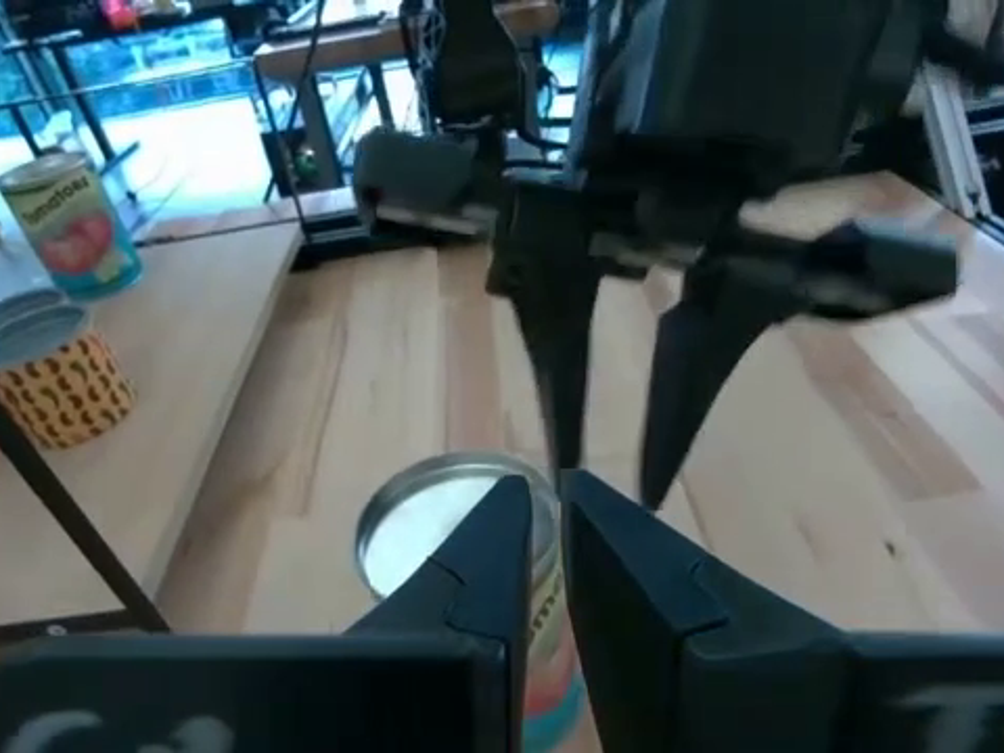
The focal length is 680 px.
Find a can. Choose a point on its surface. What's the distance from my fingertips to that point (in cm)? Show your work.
Where the fingertips would meet: at (540, 501), depth ~ 11.0 cm
Can: at (55, 195), depth ~ 50.2 cm
Ahead = object depth - fingertip depth = 50.2 - 11.0 = 39.2 cm
Right of the fingertips ~ -32.6 cm
Down from the fingertips ~ -15.9 cm
Straight-line distance = sqrt(ahead**2 + right**2 + down**2) = sqrt(39.2**2 + (-32.6)**2 + (-15.9)**2) = 53.4 cm
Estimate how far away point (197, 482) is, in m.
0.351
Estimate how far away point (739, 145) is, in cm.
16.0
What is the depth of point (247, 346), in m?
0.443
